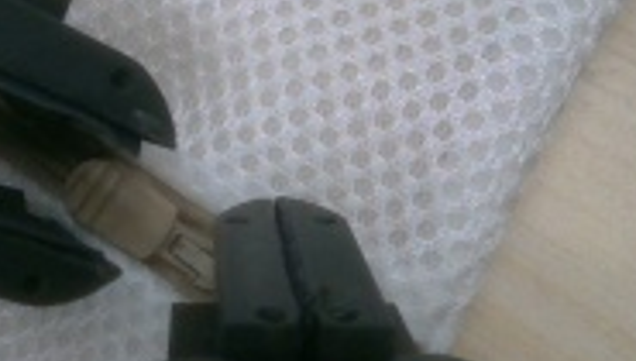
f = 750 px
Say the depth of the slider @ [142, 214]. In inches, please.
3.9 in, roughly.
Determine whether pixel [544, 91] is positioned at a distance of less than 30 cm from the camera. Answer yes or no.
Yes.
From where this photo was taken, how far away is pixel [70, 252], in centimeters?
That's 10.5 cm.
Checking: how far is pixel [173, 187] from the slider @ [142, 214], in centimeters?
About 1.2 cm, straight-line.
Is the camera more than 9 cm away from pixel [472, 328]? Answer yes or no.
Yes.
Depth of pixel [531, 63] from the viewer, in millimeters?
Somewhere near 120 mm.
